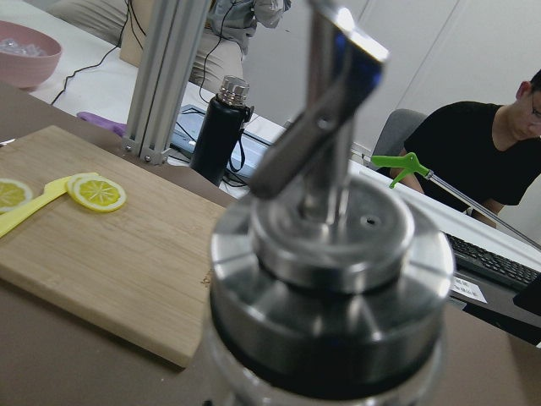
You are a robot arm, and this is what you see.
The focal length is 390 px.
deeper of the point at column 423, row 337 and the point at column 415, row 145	The point at column 415, row 145.
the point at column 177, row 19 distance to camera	49.4 centimeters.
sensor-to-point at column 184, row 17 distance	49.2 centimeters.
